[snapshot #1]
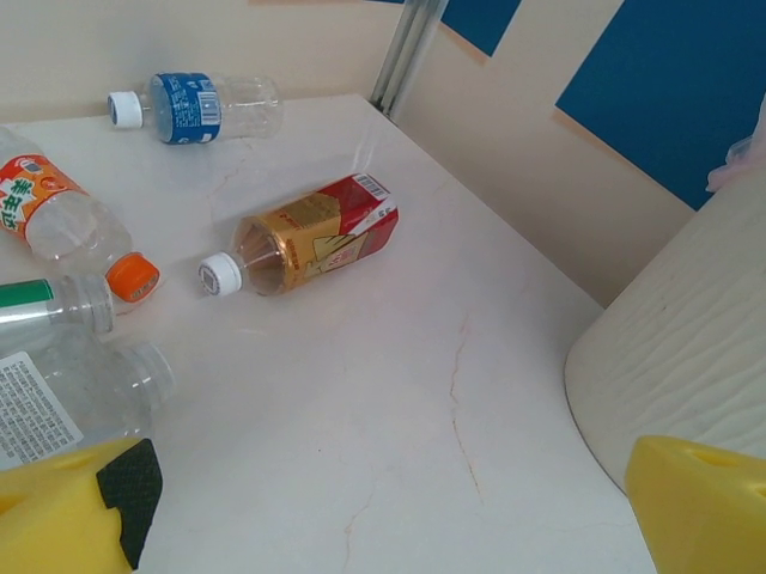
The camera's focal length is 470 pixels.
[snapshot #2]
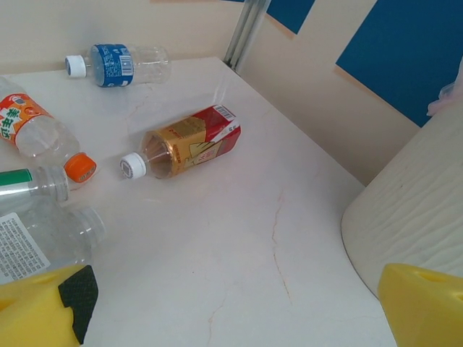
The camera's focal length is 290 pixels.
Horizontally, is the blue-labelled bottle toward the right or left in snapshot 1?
Left.
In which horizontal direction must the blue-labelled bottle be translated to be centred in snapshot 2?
Right.
